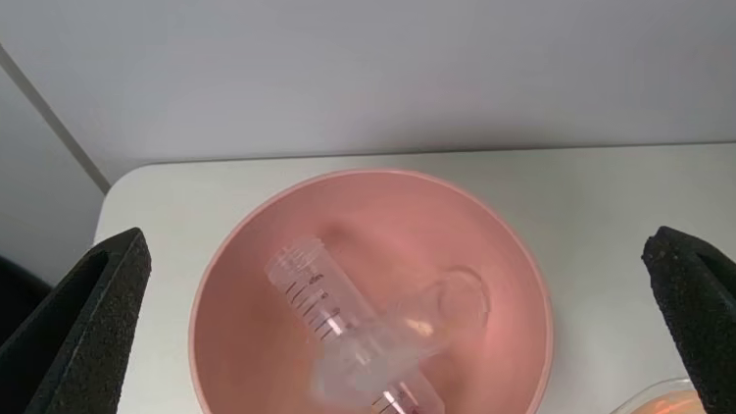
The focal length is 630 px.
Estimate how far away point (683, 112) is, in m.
0.35
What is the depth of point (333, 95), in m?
0.34
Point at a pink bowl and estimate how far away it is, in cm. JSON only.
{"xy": [406, 227], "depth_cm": 31.3}
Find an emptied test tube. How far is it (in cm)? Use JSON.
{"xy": [310, 279], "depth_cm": 29.8}
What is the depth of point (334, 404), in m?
0.31
